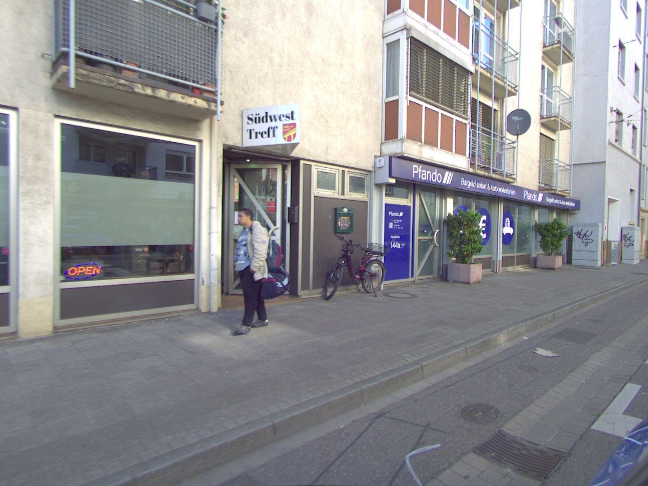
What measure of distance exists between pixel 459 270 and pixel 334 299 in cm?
467

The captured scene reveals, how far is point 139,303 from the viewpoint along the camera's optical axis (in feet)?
18.4

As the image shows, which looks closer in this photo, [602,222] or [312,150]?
[312,150]

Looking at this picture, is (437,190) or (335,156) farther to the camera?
(437,190)

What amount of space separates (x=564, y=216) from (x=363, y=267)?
49.1ft

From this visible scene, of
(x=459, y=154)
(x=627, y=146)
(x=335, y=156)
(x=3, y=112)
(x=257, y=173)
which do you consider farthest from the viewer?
(x=627, y=146)

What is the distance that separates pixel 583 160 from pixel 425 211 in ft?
41.5

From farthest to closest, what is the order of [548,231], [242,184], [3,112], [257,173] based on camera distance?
[548,231]
[257,173]
[242,184]
[3,112]

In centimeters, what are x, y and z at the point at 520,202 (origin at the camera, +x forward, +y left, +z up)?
(1644, -794, 157)

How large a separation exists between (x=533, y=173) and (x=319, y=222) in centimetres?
1144

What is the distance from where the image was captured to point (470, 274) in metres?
10.7

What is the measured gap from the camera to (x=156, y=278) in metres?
5.78

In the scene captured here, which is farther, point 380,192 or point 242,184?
point 380,192

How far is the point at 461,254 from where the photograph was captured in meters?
10.9

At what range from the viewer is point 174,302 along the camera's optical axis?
19.5 ft

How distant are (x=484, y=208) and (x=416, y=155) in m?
5.17

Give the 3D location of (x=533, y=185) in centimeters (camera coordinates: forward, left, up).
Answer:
(1566, -806, 213)

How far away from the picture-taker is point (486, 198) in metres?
13.8

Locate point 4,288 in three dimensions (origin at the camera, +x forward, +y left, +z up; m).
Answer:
(4.58, 3.70, -0.51)

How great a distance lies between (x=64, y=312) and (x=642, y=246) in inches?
987

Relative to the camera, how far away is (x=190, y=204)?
6.13m

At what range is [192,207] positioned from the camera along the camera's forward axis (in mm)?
6151

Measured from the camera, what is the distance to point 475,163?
11.2 metres
